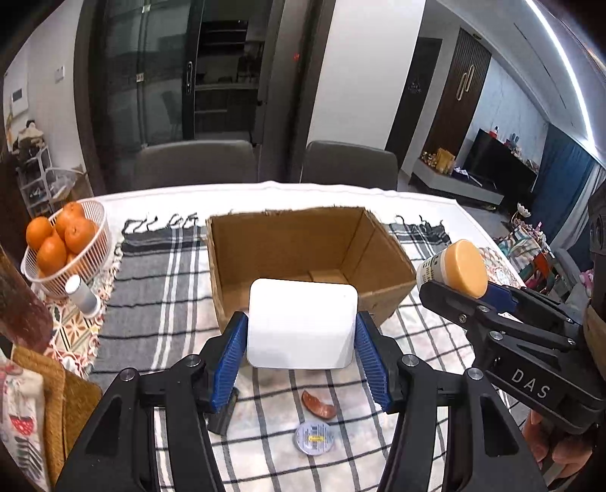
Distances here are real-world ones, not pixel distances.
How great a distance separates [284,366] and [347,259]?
32.3 cm

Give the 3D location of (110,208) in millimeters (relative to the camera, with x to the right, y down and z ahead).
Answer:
(-526, -136, 475)

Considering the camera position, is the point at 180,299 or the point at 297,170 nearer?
the point at 180,299

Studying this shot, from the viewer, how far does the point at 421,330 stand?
0.377m

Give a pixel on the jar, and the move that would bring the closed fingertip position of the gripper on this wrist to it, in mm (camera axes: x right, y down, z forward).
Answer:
(455, 269), offset (92, -28, -15)

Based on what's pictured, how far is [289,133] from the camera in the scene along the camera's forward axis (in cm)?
147.0

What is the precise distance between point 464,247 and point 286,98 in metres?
1.600

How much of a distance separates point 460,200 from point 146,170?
10.910 ft

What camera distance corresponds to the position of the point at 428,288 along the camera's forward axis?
0.127m

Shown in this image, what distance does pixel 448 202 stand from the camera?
816 mm

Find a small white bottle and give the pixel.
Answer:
(81, 293)

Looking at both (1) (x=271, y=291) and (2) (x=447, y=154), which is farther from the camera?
(2) (x=447, y=154)

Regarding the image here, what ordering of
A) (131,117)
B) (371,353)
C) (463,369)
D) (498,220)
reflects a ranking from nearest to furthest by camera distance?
(371,353)
(463,369)
(131,117)
(498,220)

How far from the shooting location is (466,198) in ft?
8.337

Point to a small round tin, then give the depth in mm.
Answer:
[314,437], 224 mm

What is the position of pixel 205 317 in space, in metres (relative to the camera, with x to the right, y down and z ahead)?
(-0.148, 0.094, 0.335)

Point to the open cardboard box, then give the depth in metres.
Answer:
(303, 242), 0.361 metres

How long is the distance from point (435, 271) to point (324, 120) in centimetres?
143.2

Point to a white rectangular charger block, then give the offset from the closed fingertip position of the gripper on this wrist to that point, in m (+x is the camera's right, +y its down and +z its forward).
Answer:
[302, 327], offset (0.001, -0.001, -0.023)

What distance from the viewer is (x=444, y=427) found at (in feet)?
0.805

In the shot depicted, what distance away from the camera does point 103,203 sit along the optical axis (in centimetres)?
48.5

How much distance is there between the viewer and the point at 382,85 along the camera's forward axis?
1.127 metres
